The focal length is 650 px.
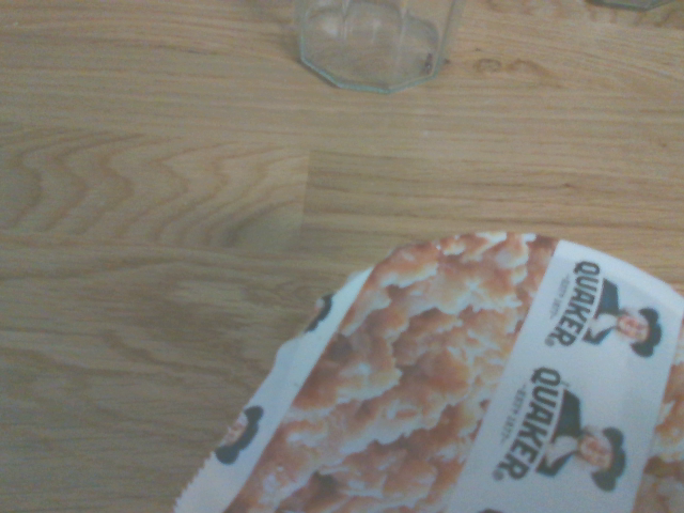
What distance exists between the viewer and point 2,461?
18.5 centimetres

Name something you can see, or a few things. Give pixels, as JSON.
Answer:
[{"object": "clear glass", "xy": [368, 42]}]
